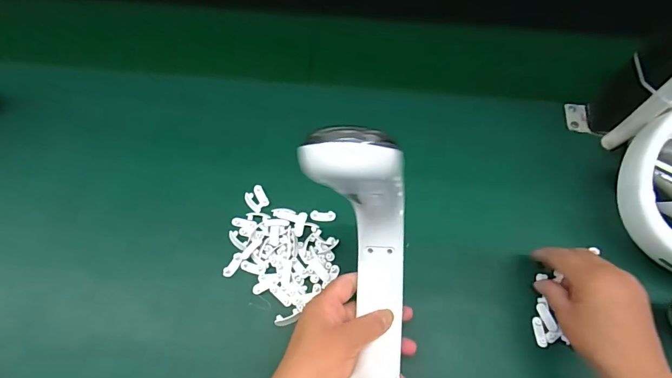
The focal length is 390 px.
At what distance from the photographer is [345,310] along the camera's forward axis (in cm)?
35.9

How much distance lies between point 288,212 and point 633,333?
1.086 feet

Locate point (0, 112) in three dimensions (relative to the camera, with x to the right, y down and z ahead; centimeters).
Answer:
(-44.2, -10.0, 52.0)

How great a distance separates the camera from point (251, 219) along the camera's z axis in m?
0.44

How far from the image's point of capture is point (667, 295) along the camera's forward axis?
39.7 cm

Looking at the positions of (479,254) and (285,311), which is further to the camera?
(479,254)

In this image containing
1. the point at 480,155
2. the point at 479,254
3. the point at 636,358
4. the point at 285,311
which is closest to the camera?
the point at 636,358

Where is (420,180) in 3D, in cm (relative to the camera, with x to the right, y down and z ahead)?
(11.6, -1.2, 54.6)

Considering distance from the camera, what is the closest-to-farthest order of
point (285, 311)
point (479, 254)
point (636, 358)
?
point (636, 358)
point (285, 311)
point (479, 254)

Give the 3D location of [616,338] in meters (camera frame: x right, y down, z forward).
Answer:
(0.222, 0.118, 0.311)

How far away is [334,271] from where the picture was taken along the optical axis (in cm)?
41.8

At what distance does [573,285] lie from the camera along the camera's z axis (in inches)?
13.62

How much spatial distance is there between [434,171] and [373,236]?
8.83 inches

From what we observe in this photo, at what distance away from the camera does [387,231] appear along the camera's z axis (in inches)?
13.79

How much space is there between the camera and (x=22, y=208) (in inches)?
17.67

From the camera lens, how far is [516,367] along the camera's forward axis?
38.6 centimetres

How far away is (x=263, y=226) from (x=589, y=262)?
317mm

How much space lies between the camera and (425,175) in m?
0.55

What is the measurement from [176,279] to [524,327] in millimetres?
372

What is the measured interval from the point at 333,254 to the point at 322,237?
0.02m

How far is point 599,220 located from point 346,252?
0.942 ft

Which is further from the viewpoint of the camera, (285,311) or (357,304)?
(285,311)

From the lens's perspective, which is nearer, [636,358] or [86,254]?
[636,358]
